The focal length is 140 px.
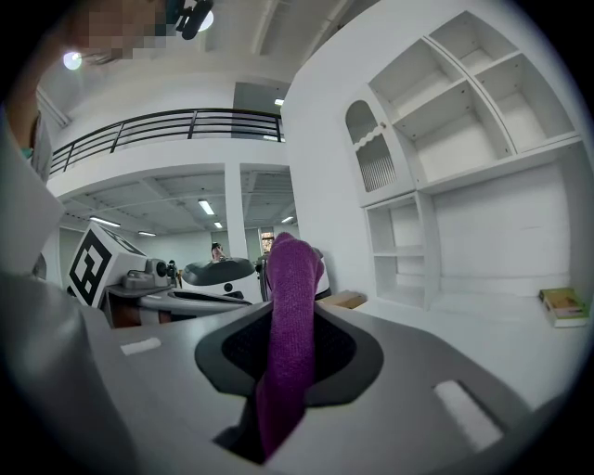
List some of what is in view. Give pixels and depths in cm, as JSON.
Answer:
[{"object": "cloth", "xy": [288, 353], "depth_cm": 6.7}]

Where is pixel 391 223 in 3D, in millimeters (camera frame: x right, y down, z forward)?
(596, -63, 775)

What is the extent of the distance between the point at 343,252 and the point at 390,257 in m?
0.500

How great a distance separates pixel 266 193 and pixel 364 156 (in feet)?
9.779

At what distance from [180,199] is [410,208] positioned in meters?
3.812

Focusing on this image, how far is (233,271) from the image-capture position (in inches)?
33.13

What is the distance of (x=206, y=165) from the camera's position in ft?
5.438

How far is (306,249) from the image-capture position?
9.7cm

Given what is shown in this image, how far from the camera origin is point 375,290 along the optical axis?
0.665 meters

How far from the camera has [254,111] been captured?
2174mm

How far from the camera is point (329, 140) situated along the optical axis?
1.182m

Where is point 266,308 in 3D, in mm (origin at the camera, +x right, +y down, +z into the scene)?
(-19, 51, 88)

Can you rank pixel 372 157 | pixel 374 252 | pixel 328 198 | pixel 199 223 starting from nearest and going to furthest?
pixel 372 157 → pixel 374 252 → pixel 328 198 → pixel 199 223

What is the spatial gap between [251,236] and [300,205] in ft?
8.756

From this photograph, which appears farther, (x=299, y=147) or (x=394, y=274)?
(x=299, y=147)

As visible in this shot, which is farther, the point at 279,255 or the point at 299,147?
the point at 299,147

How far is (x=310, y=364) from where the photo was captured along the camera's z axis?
66mm

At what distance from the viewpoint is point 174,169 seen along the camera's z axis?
1.523 m
